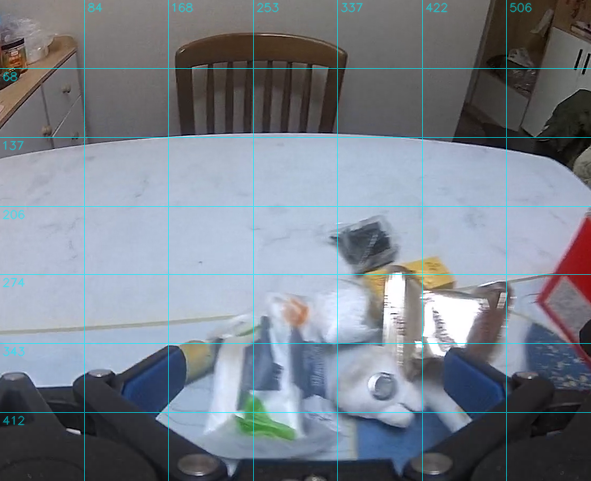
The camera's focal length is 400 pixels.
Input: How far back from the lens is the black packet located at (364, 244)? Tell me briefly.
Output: 34.2 centimetres.
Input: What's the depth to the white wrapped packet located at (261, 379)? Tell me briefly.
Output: It's roughly 20.2 centimetres from the lens.
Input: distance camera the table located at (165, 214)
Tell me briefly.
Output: Looks like 38.5 centimetres.
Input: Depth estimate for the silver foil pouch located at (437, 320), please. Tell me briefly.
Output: Roughly 25.2 centimetres.
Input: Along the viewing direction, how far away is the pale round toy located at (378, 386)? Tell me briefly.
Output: Maybe 23.3 centimetres.
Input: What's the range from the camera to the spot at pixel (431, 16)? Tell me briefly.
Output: Looks like 106.1 centimetres.
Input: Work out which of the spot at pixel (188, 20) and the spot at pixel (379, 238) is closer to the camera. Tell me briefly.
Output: That's the spot at pixel (379, 238).
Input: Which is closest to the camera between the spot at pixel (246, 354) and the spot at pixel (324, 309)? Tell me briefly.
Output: The spot at pixel (246, 354), it seems.
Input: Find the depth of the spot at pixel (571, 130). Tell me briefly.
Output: The spot at pixel (571, 130) sits about 130.1 centimetres away.
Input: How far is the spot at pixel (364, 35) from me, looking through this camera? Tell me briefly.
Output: Roughly 107.6 centimetres.
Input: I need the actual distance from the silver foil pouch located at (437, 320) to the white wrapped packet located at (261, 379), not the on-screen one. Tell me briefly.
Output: Somewhere around 12.6 centimetres.
